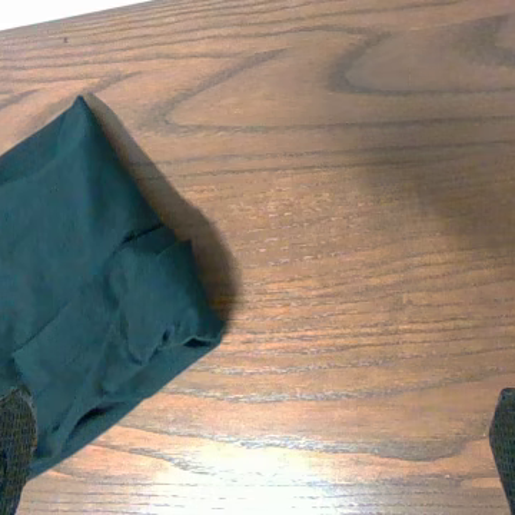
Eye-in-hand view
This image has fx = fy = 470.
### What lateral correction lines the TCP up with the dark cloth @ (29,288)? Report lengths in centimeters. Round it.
16 centimeters to the left

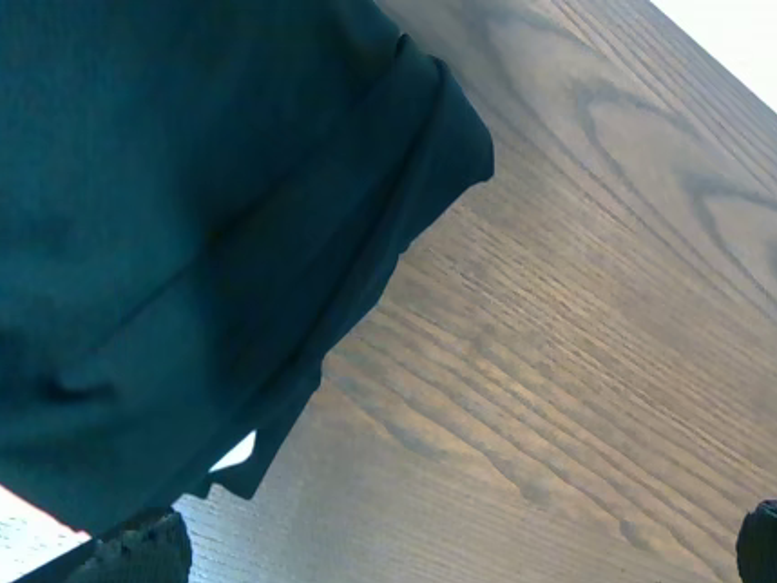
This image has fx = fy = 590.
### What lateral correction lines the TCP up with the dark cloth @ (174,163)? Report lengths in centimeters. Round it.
10 centimeters to the left

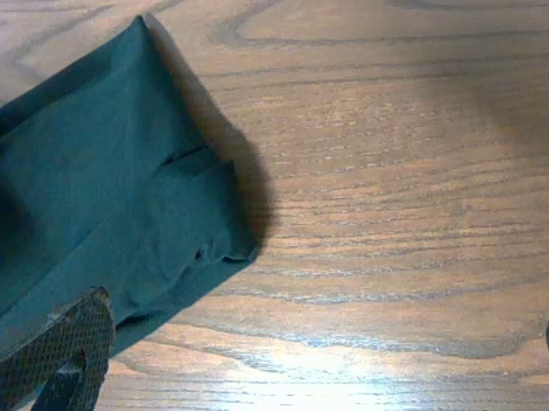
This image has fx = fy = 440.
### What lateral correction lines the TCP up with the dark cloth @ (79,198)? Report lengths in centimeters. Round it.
18 centimeters to the left

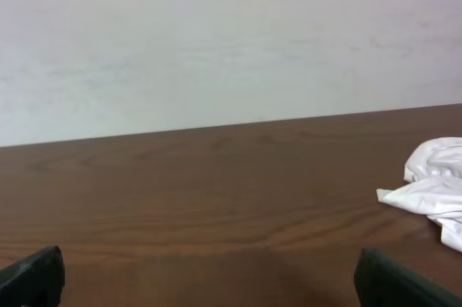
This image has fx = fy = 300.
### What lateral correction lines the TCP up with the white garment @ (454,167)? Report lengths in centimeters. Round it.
31 centimeters to the right

